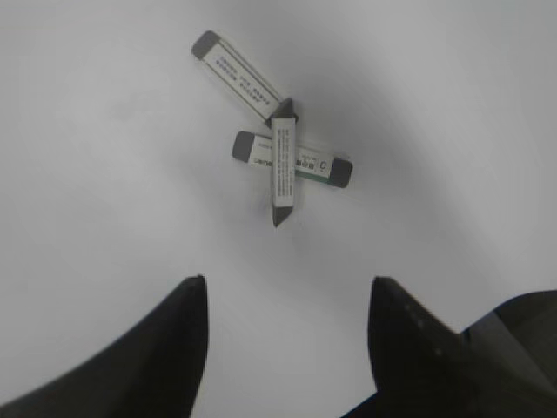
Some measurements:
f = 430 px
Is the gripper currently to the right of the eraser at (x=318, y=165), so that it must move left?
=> nope
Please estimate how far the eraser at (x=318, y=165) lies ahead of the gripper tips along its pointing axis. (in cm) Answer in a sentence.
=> Counting only the direction the gripper points, the eraser at (x=318, y=165) is ahead of the jaw tips by 10.0 centimetres.
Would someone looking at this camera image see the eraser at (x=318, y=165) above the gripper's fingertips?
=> Yep.
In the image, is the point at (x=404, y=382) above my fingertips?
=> Nope.
